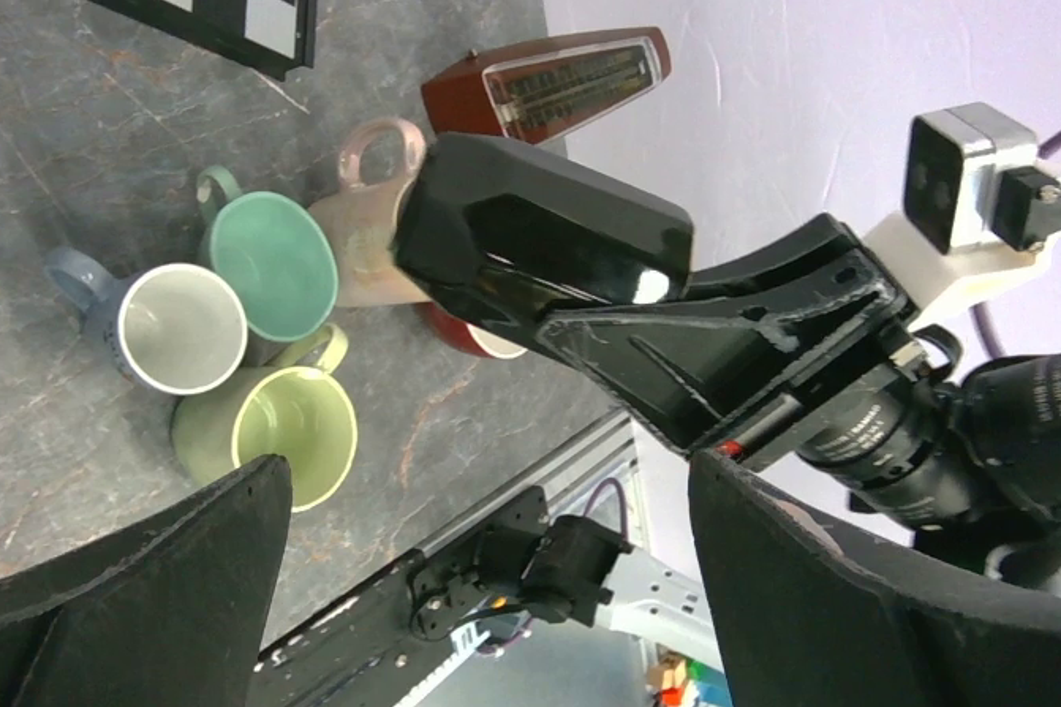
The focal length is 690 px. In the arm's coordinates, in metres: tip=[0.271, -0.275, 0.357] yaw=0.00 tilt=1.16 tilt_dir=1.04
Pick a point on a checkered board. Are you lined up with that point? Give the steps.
Checkered board: pixel (255, 30)
Going straight down, the gripper lands at: (14, 426)
Gap right in the image ≈ 0.116 m
Gap up in the image ≈ 0.252 m
Image right, in the arm's axes = (cos(yaw), sin(yaw)) = (cos(0.00), sin(0.00)) = (1.000, 0.000)
Image up, in the arm's axes = (-sin(yaw), cos(yaw)) = (0.000, 1.000)
Move = gap right · image right + gap up · image up = 0.116 · (1.000, 0.000) + 0.252 · (0.000, 1.000) = (0.116, 0.252) m
Goal = tip + move = (0.271, -0.275) + (0.116, 0.252) = (0.387, -0.023) m
Length of the move = √(0.116² + 0.252²) = 0.277 m
Lined up (within 0.02 m)? 0.277 ≥ 0.02, so no
